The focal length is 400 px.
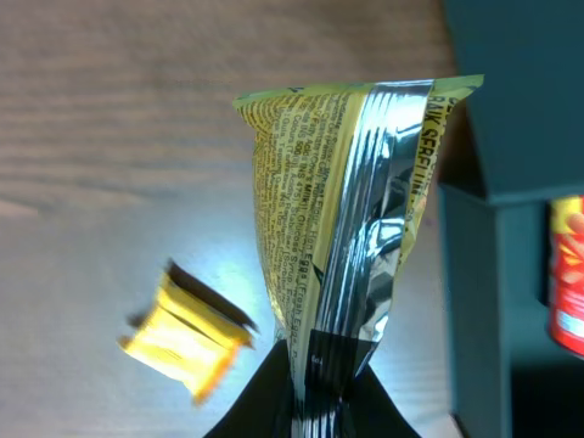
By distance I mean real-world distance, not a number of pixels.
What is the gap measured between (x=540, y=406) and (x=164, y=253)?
0.296 m

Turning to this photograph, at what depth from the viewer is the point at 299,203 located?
0.080 meters

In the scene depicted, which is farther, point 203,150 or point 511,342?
point 511,342

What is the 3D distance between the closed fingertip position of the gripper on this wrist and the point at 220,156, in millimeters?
182

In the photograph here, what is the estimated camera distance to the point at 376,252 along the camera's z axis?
0.238ft

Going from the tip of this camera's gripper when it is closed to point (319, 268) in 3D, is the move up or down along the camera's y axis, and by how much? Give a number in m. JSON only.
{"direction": "up", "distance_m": 0.024}

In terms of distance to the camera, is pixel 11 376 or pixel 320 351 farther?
pixel 11 376

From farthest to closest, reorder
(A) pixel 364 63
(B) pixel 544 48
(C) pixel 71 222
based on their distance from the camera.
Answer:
(C) pixel 71 222
(A) pixel 364 63
(B) pixel 544 48

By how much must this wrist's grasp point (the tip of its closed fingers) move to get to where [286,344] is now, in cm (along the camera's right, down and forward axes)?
(-0.5, -0.8, -1.5)

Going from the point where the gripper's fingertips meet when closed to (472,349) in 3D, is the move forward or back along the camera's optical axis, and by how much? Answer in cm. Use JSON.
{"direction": "forward", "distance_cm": 14.0}

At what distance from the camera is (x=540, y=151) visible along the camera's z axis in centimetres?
17.3

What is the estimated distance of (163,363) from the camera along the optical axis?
0.260 meters

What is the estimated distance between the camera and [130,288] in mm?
279

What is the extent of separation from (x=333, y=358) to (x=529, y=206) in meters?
0.234

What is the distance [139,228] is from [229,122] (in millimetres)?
93

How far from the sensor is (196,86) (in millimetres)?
244

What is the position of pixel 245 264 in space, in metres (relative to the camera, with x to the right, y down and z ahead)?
(-0.031, 0.031, 0.271)

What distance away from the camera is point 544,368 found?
0.279m

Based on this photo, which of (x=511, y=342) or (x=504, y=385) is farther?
(x=511, y=342)

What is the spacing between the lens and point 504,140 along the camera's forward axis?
0.175 metres

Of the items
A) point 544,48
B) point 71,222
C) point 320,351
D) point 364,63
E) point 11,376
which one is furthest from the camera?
point 11,376

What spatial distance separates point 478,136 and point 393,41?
0.301 ft

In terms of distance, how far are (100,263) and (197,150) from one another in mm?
105

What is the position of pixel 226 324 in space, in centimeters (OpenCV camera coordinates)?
(-4.3, 7.1, 26.8)

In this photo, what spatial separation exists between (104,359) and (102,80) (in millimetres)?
194

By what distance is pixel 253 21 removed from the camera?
0.767ft

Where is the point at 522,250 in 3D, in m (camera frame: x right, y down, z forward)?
(0.156, 0.021, 0.258)
